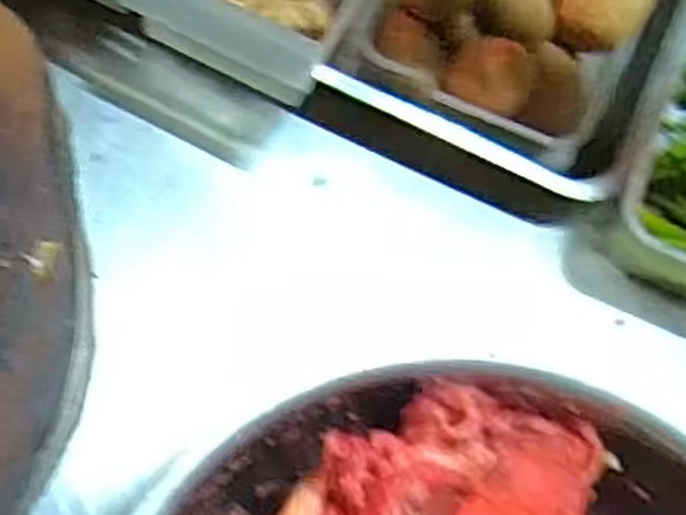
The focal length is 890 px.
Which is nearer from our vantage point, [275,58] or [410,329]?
[275,58]

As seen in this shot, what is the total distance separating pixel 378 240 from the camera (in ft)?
2.100

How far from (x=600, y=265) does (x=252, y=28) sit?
27.8 cm

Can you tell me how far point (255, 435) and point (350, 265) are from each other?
20.5cm

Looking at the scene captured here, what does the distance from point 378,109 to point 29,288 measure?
0.875ft

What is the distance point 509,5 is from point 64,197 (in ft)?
1.005

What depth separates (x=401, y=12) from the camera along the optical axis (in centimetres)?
58.8

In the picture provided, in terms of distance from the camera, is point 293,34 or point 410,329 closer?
point 293,34

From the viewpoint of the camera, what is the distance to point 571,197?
606 mm

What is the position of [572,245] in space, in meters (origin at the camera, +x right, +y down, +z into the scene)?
(0.148, -0.009, 0.621)

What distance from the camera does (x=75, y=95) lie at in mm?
592

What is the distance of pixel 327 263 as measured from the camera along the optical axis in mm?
639

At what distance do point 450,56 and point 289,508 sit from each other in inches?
12.18

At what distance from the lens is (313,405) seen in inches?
18.44

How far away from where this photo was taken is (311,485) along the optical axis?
17.86 inches

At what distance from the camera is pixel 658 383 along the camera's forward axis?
61.1cm

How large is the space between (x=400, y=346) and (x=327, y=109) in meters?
0.175

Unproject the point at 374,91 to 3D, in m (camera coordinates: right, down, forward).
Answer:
(0.020, -0.112, 0.608)

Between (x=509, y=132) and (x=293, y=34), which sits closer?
(x=293, y=34)

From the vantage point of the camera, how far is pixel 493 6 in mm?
588

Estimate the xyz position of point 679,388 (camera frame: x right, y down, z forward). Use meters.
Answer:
(0.207, 0.081, 0.608)
